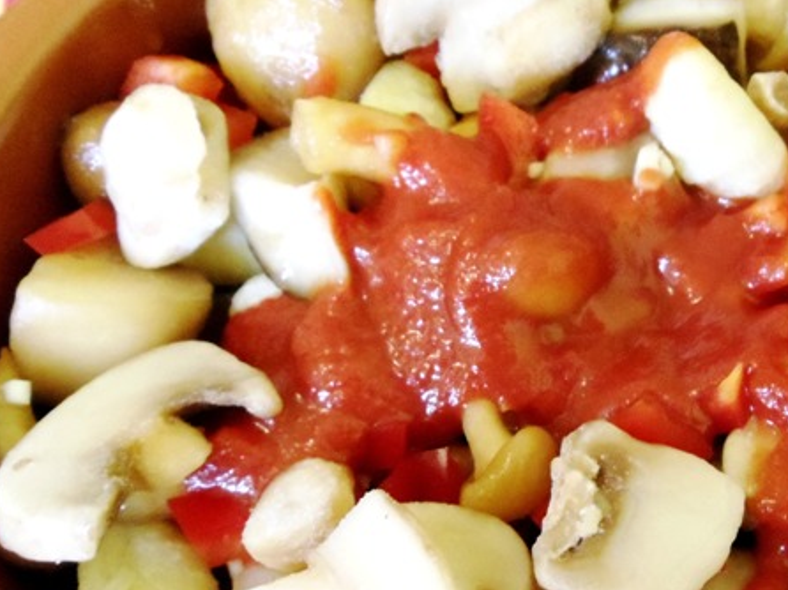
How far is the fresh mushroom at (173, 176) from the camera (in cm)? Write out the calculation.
Opposite edges: (164, 83), (164, 268)
True size ≈ 3.6 cm
Size in the image = 268 - 83 = 185 px
Focal length ≈ 1790 px
Depth = focal length * true size / size in the image = 1790 * 3.6 / 185 = 34.8 cm
